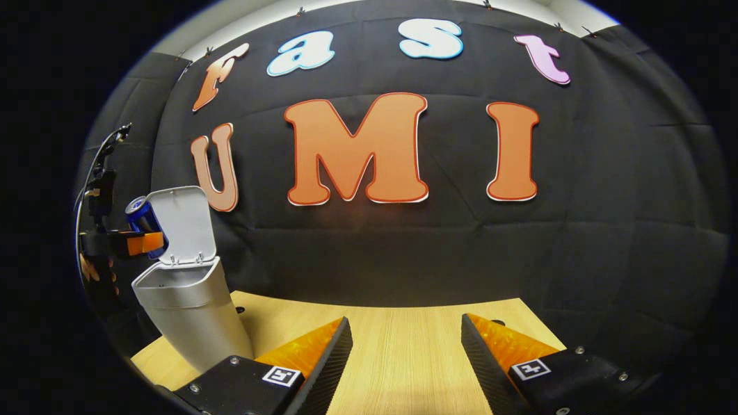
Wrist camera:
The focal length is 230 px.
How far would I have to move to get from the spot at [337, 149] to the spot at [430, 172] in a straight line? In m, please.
around 0.231 m
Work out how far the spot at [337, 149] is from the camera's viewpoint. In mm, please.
around 522 mm
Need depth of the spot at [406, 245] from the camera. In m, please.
around 0.554 m
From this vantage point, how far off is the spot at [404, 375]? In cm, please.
around 33.3 cm
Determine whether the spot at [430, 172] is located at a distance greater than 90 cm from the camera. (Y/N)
N
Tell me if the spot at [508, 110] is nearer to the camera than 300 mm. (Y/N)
N
